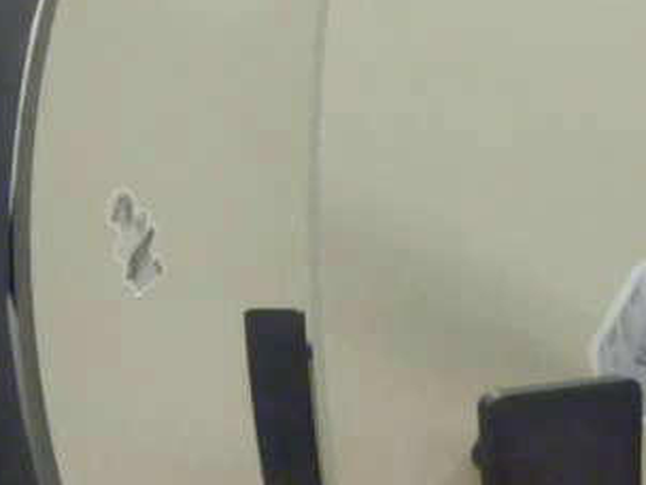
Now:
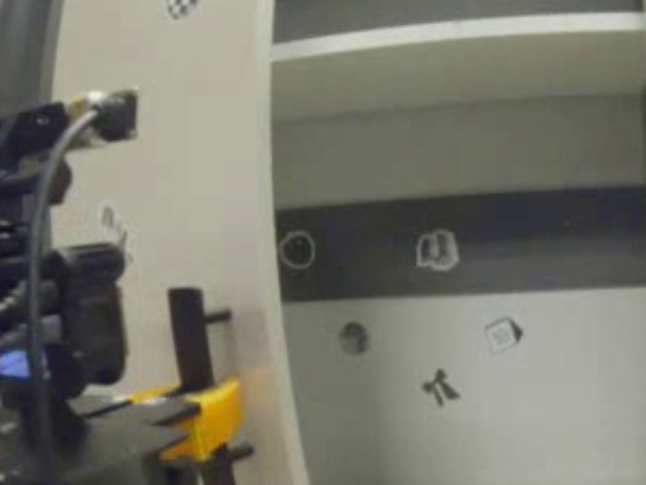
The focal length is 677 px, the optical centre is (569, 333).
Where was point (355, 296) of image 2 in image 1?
hidden
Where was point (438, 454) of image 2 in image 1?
out of view
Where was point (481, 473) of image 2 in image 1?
out of view
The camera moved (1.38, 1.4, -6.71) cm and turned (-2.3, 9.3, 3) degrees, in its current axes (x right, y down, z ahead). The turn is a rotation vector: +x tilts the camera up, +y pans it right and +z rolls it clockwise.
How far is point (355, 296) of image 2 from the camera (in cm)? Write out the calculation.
In image 1: hidden, so can't triangulate
Depth ≈ 43.8 cm
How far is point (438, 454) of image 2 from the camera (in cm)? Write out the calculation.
In image 1: out of view, so can't triangulate
Depth ≈ 45.8 cm
